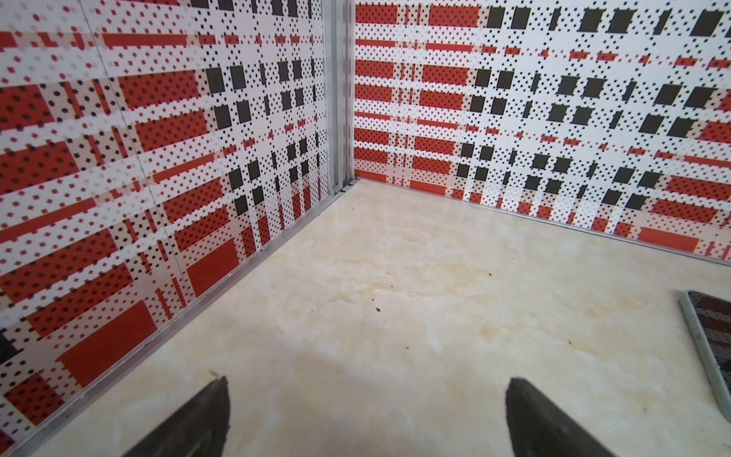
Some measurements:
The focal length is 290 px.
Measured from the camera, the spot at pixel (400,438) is 18.8 cm away.
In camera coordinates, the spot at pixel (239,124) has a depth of 34.3 cm.
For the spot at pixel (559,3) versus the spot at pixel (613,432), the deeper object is the spot at pixel (559,3).
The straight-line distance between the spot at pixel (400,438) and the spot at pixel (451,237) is 24.6 cm.
